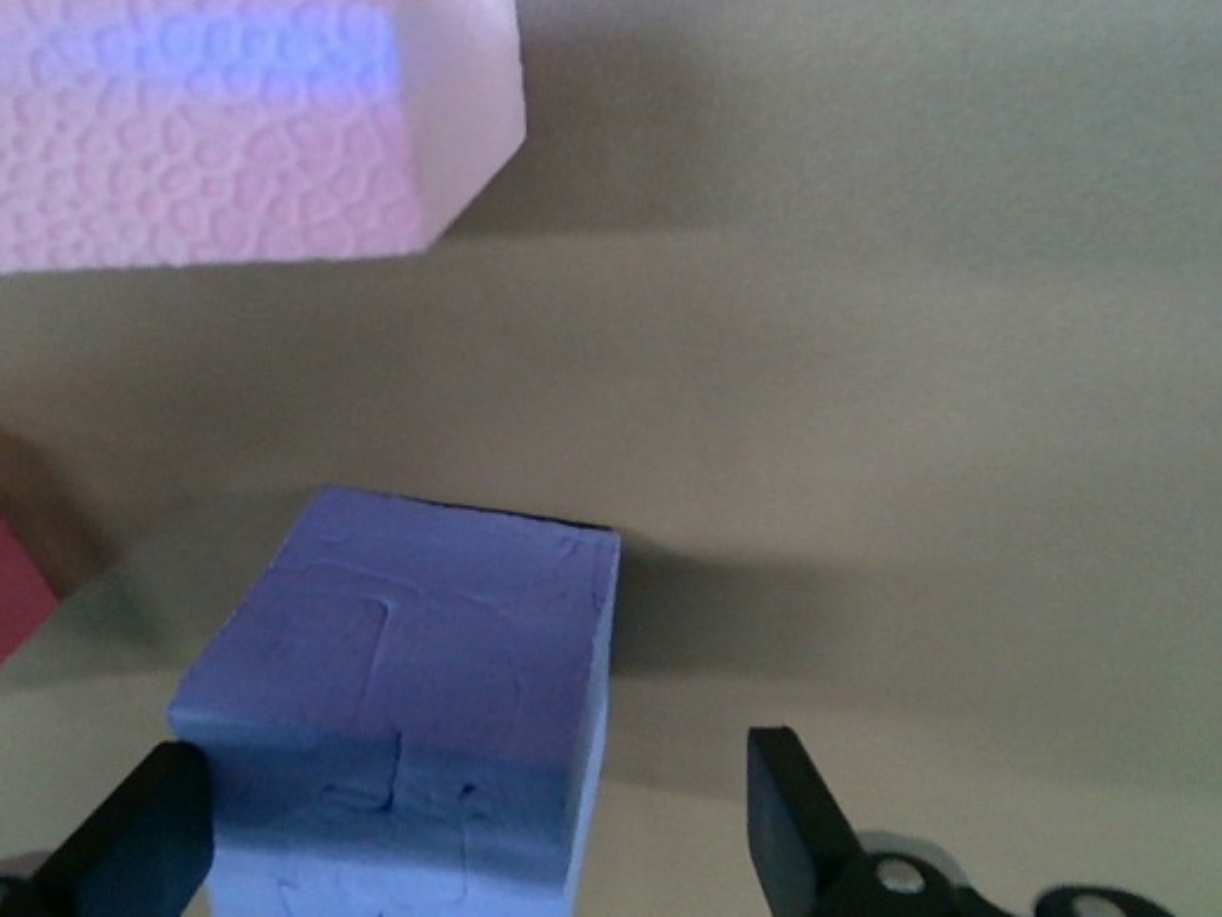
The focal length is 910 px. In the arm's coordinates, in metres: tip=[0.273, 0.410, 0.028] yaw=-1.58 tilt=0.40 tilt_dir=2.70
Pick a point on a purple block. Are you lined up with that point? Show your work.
Purple block: at (398, 706)
Spot straight below the gripper: (481, 741)
Offset right in the picture ~ -0.006 m
Offset up in the picture ~ 0.027 m
Picture right, in the arm's axes = (cos(yaw), sin(yaw)) = (cos(-1.58), sin(-1.58)) = (-0.009, -1.000)
Picture up, in the arm's axes = (-sin(yaw), cos(yaw)) = (1.000, -0.009)
Move = offset right * picture right + offset up * picture up = -0.006 * (-0.009, -1.000) + 0.027 * (1.000, -0.009) = (0.027, 0.006) m
New position = tip + move = (0.273, 0.410) + (0.027, 0.006) = (0.300, 0.416) m
Length of the move = sqrt(0.027**2 + 0.006**2) = 0.028 m
Lined up (within 0.02 m)? 0.028 >= 0.02, so no
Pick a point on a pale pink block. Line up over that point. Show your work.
Pale pink block: at (125, 52)
Spot straight below the gripper: (481, 741)
Offset right in the picture ~ -0.022 m
Offset up in the picture ~ 0.119 m
Picture right, in the arm's axes = (cos(yaw), sin(yaw)) = (cos(-1.58), sin(-1.58)) = (-0.009, -1.000)
Picture up, in the arm's axes = (-sin(yaw), cos(yaw)) = (1.000, -0.009)
Move = offset right * picture right + offset up * picture up = -0.022 * (-0.009, -1.000) + 0.119 * (1.000, -0.009) = (0.119, 0.021) m
New position = tip + move = (0.273, 0.410) + (0.119, 0.021) = (0.392, 0.431) m
Length of the move = sqrt(0.119**2 + 0.021**2) = 0.121 m
Lined up already (within 0.02 m)? 0.121 >= 0.02, so no
